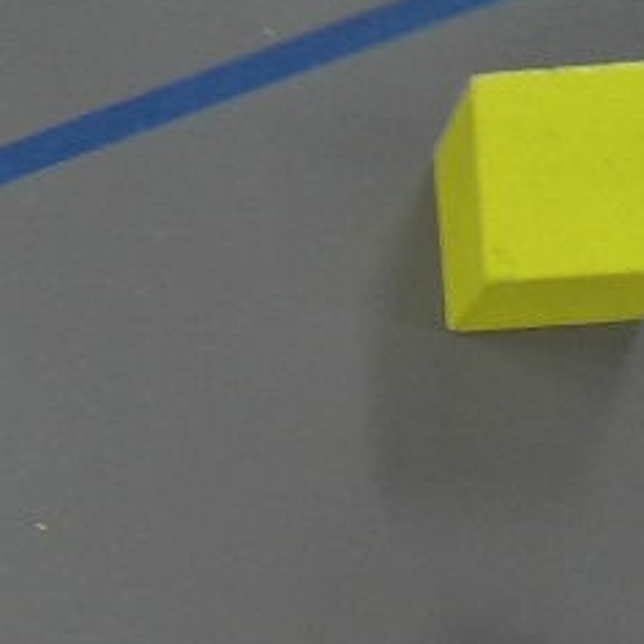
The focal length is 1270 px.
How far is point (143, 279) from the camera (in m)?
0.332
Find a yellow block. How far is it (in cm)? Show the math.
Position in the image: (568, 167)
Opposite edges: (565, 70), (583, 323)
Size in the image = sqrt((583 - 565)^2 + (323 - 70)^2) = 254 px
Actual size: about 6.1 cm
Depth = focal length * actual size / size in the image = 1270 * 6.1 / 254 = 30.5 cm
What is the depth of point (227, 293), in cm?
33.1
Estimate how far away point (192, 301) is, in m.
0.331
